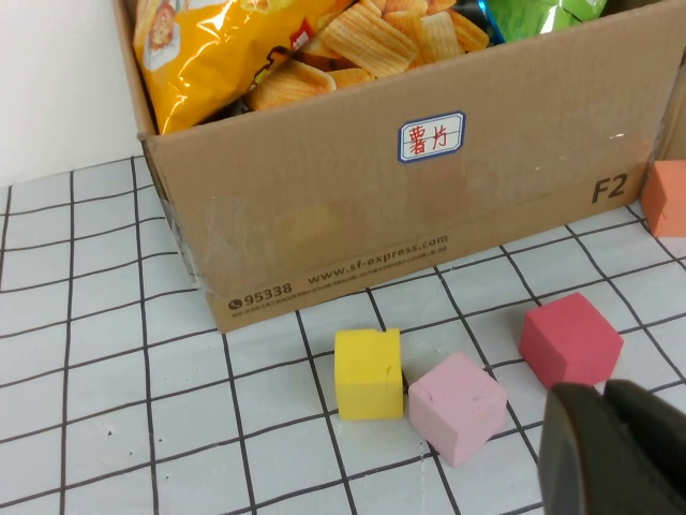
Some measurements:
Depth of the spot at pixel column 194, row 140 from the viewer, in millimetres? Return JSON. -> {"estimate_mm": 301}
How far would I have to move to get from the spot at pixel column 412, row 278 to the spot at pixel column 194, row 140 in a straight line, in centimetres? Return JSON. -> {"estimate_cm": 19.0}
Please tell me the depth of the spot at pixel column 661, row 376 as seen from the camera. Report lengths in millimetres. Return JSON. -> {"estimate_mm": 370}
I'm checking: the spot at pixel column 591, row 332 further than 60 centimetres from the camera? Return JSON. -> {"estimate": false}
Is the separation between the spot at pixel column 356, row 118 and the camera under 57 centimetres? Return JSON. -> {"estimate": true}
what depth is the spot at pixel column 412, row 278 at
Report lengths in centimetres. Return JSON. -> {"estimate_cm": 43.6}
